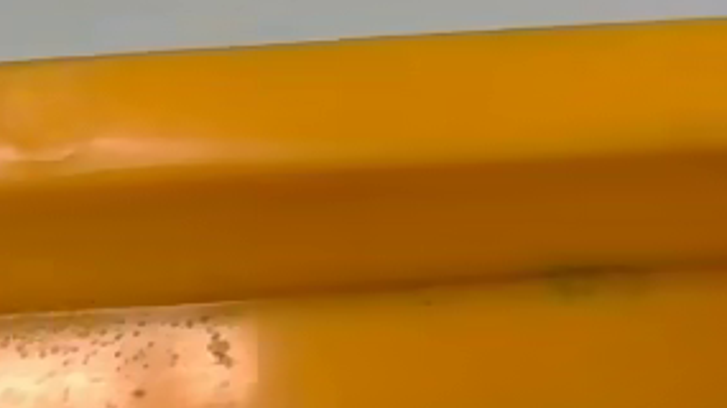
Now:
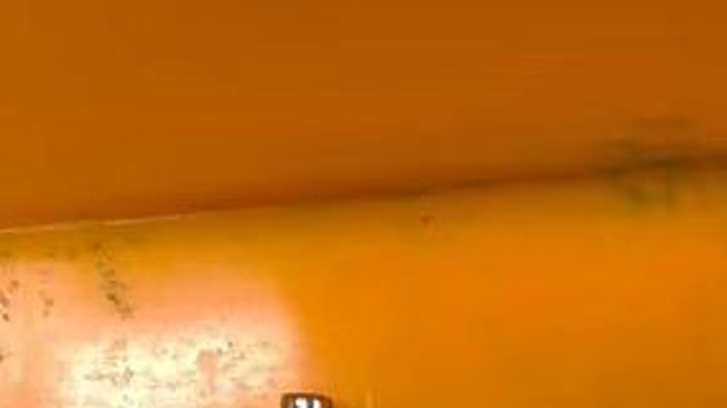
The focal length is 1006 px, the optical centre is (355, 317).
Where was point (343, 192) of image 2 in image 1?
[373, 284]
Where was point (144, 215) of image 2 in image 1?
[238, 297]
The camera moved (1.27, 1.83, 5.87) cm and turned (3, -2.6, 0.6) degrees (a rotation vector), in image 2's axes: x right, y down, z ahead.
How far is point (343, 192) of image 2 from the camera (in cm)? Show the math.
Same point in image 1: (373, 284)
Lens distortion: small
Corrected for the turn = (373, 284) rotated by (-3, 2.6, -0.6) degrees = (419, 336)
Disparity in y = 336 - 192 = 144 px
Pixels from centre = 336 - 317 = 19 px
Depth = (focal length * move down - pixels from centre * move ahead) / disparity = (1006 * 1.83 - 19 * 5.87) / 144 = (1840.98 - 111.53) / 144 = 1729.45 / 144 = 12.0 cm
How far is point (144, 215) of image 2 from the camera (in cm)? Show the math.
Same point in image 1: (238, 297)
Lens distortion: small
Corrected for the turn = (238, 297) rotated by (-3, 2.6, -0.6) degrees = (284, 351)
Disparity in x = 284 - 144 = 140 px
Pixels from centre = 284 - 355 = -71 px
Depth = (focal length * move right - pixels from centre * move ahead) / disparity = (1006 * 1.27 - (-71) * 5.87) / 140 = (1277.62 - (-416.77)) / 140 = 1694.39 / 140 = 12.1 cm
